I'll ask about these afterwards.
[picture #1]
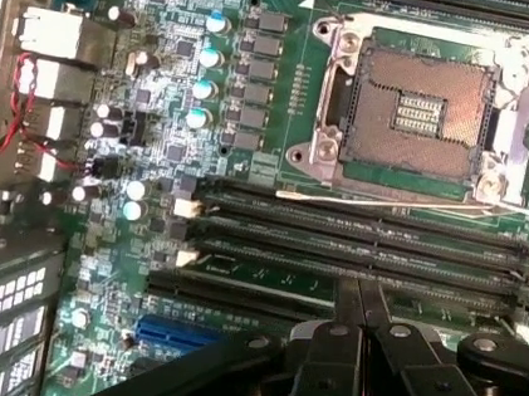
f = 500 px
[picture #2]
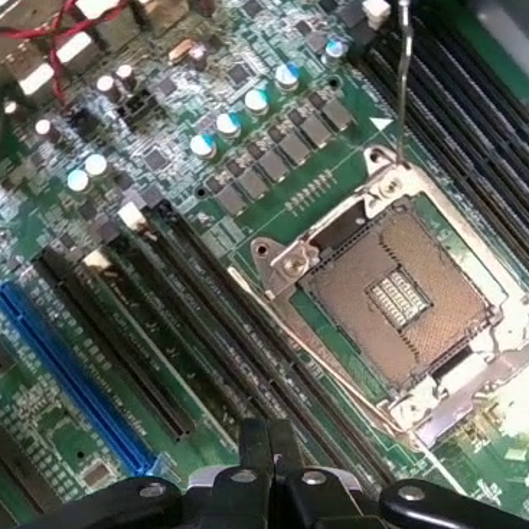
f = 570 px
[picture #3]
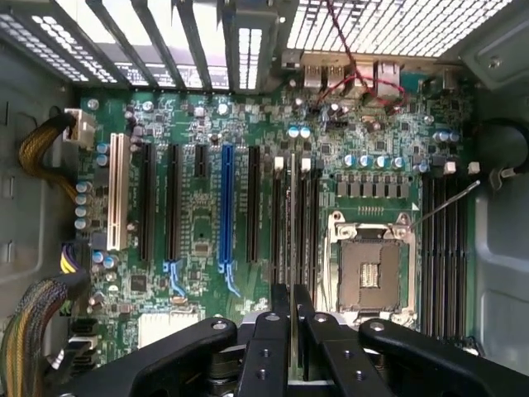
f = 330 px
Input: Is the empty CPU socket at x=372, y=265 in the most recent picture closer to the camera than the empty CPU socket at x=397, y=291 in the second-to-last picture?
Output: No
